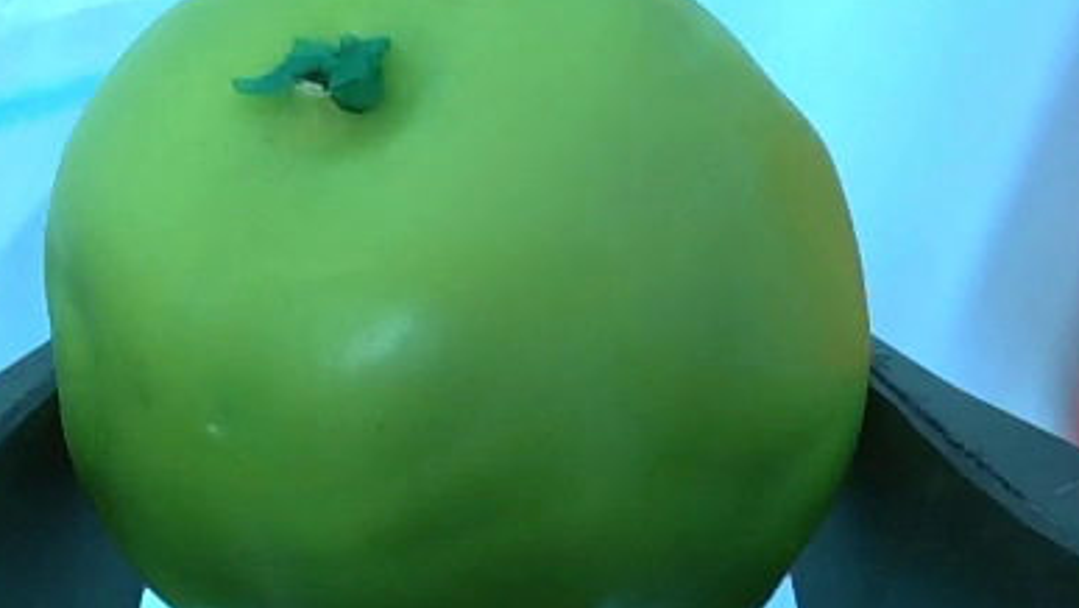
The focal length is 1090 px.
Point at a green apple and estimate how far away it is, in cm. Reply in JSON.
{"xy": [453, 294], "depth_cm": 8.9}
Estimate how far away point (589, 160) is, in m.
0.094
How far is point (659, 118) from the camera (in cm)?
9.8
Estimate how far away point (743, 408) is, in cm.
10.1
